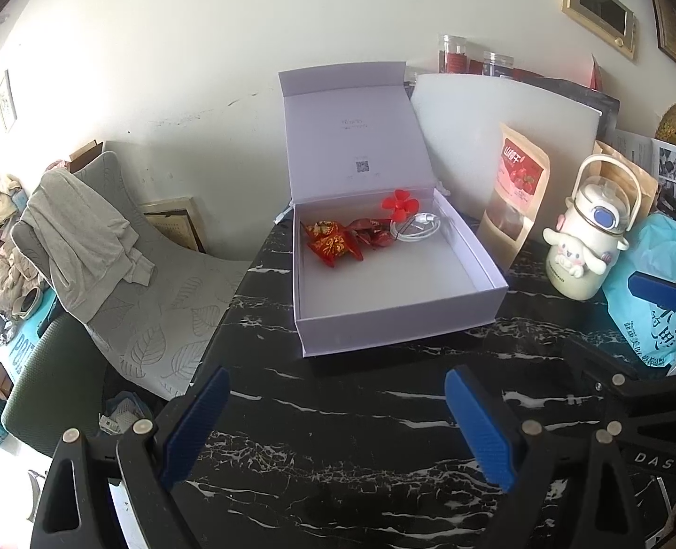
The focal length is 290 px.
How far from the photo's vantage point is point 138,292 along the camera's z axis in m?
0.713

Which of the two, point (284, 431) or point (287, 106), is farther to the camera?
point (287, 106)

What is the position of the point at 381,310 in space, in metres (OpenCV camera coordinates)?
(0.040, 0.033, 0.259)

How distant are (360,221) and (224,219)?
0.641 metres

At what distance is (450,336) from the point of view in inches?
11.59

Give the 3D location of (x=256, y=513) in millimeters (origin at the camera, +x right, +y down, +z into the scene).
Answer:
(-70, 204, 177)

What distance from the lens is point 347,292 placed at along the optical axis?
35.3cm

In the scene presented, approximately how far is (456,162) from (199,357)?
689 millimetres

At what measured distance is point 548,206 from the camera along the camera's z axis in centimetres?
35.6

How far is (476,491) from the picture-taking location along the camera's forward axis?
0.172 meters

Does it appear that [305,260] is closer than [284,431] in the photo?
No

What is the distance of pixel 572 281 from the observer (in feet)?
0.911

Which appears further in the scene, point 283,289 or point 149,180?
point 149,180

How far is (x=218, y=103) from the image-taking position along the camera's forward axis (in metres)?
0.614

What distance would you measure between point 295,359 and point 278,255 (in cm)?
18.1

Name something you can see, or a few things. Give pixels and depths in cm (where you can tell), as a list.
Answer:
- coiled white cable (417, 228)
- red flower-shaped clip (398, 204): 40.8 cm
- pale lilac cardboard gift box (391, 305)

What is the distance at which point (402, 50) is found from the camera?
1.517ft

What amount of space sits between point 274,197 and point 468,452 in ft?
2.496
